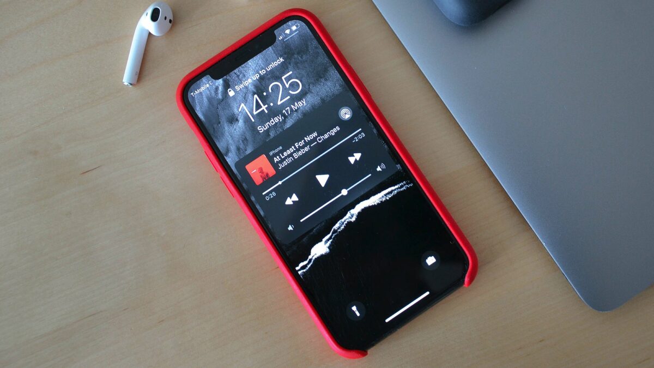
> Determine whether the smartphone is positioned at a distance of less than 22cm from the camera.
no
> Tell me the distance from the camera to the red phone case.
29.7cm
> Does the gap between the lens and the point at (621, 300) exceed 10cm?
yes
